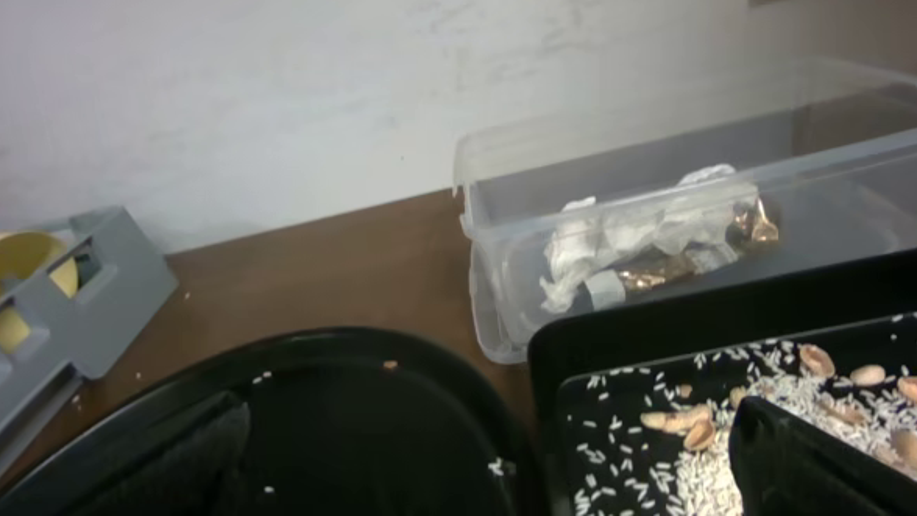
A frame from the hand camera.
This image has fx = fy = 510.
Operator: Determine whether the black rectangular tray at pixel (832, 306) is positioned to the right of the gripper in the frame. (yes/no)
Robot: yes
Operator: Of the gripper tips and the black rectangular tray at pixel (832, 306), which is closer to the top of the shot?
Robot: the black rectangular tray at pixel (832, 306)
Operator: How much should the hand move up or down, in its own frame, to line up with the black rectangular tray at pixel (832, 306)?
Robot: 3.7 in down
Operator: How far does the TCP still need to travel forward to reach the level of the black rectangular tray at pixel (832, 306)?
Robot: 7.3 in
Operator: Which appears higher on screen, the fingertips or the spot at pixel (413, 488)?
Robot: the fingertips
